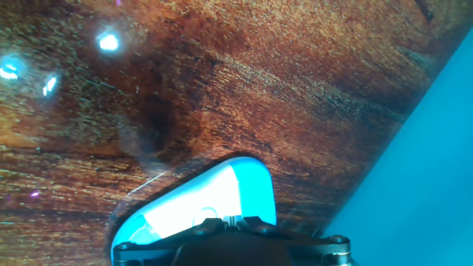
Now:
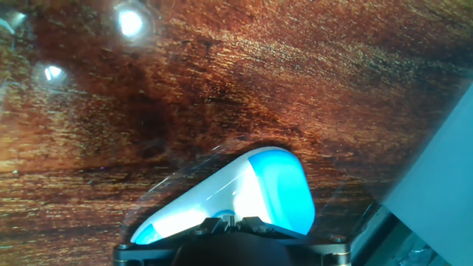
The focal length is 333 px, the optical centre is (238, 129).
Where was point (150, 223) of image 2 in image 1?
[139, 216]
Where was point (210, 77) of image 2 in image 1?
[210, 89]
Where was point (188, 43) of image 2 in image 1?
[199, 59]
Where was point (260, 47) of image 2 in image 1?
[251, 71]
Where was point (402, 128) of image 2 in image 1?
[348, 157]
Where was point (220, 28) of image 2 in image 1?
[224, 51]
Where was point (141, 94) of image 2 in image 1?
[155, 96]
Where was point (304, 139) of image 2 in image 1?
[273, 155]
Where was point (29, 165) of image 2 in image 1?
[51, 144]
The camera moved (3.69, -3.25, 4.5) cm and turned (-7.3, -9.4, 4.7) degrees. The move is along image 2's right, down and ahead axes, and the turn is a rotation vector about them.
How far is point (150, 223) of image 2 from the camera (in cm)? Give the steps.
Match in image 1: (139, 216)
Lens distortion: small
Corrected for the turn = (139, 216) rotated by (7.3, 9.4, -4.7) degrees = (203, 175)
Parallax in x = 203 - 150 = 53 px
Pixels from centre = 203 - 238 = -35 px
Depth = (focal length * move right - pixels from centre * move ahead) / parallax = (333 * 3.69 - (-35) * 4.5) / 53 = (1228.77 - (-157.5)) / 53 = 1386.27 / 53 = 26.2 cm
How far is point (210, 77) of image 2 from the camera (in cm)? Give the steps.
Match in image 1: (210, 89)
Lens distortion: small
Corrected for the turn = (210, 89) rotated by (7.3, 9.4, -4.7) degrees = (260, 45)
Parallax in x = 260 - 210 = 50 px
Pixels from centre = 260 - 238 = 22 px
Depth = (focal length * move right - pixels from centre * move ahead) / parallax = (333 * 3.69 - 22 * 4.5) / 50 = (1228.77 - 99) / 50 = 1129.77 / 50 = 22.6 cm
